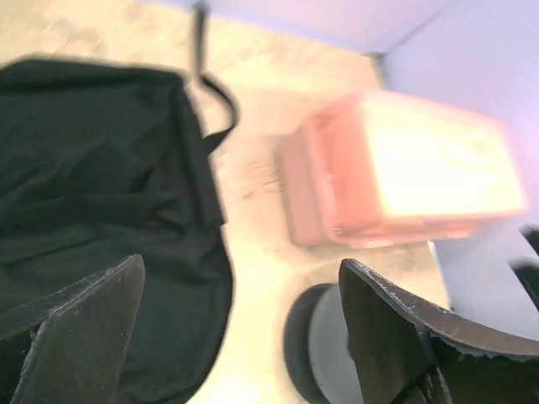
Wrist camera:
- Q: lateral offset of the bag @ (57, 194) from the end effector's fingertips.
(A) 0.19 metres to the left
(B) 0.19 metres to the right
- A
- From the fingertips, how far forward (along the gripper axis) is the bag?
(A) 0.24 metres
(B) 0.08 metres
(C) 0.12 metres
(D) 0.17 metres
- D
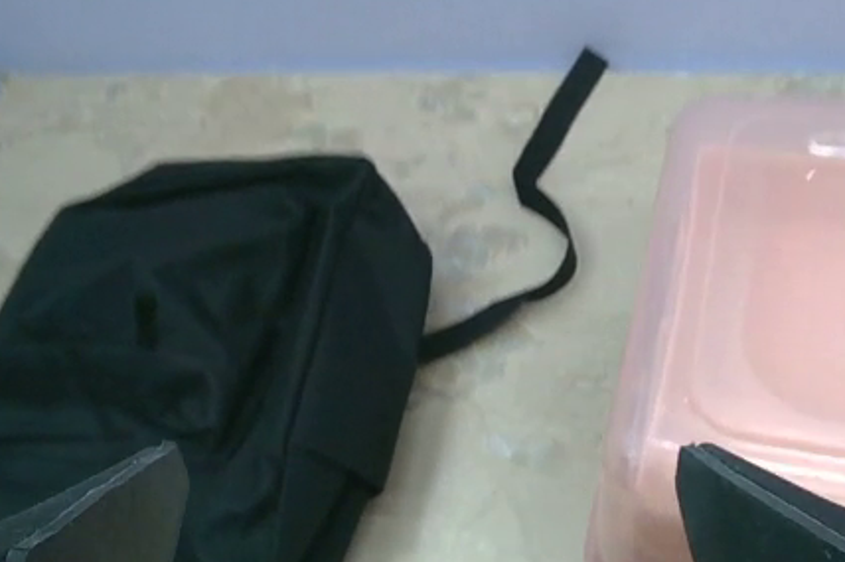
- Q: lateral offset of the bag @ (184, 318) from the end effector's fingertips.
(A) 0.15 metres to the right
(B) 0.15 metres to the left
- B
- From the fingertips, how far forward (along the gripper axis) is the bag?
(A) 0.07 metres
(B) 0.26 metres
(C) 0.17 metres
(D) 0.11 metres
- B
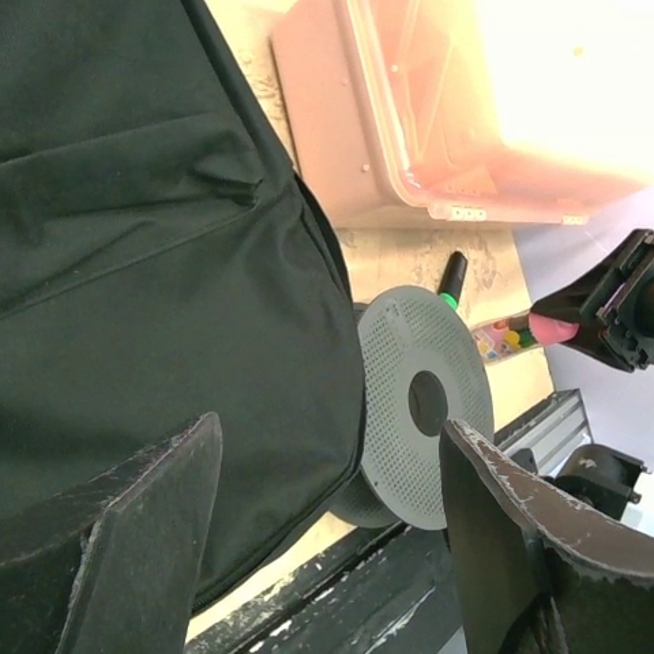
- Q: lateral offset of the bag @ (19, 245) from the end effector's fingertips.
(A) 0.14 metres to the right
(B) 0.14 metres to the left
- B
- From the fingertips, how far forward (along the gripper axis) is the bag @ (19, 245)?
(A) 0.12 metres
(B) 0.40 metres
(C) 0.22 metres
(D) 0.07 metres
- A
